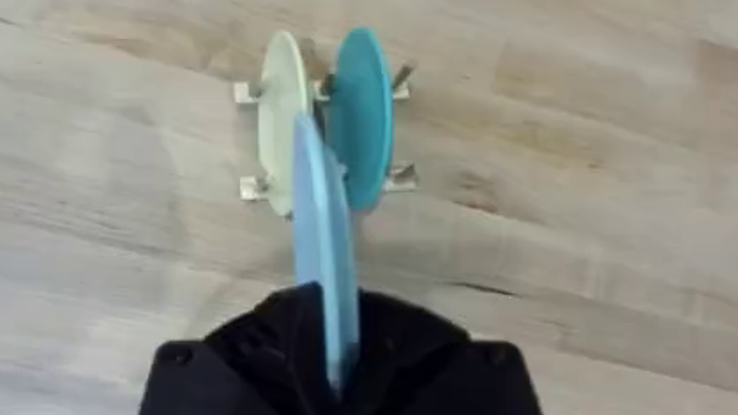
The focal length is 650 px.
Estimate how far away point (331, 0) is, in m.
0.481
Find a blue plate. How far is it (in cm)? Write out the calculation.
Position in the image: (362, 82)
Edge pixels: (360, 29), (360, 209)
Apparent span = 209 - 29 = 180 px
Actual span ~ 11.0 cm
Depth = focal length * actual span / apparent span = 650 * 11.0 / 180 = 39.7 cm
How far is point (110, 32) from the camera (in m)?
0.458
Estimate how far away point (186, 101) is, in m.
0.465
